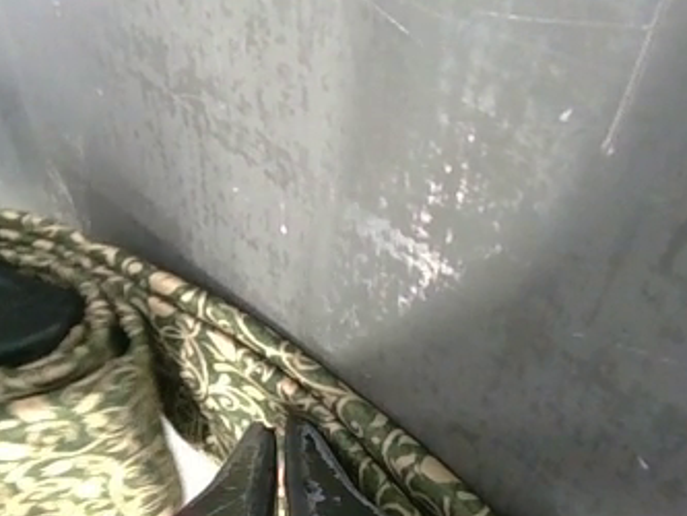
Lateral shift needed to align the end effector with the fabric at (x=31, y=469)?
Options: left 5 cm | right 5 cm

left 5 cm

